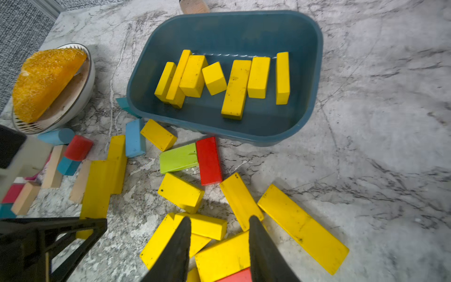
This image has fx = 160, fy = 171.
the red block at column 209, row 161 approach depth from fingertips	12.1 cm
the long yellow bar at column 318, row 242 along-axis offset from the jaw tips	4.0 cm
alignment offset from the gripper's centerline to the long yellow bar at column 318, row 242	Right: 10.3 cm, down: 7.9 cm
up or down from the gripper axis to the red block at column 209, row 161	Down
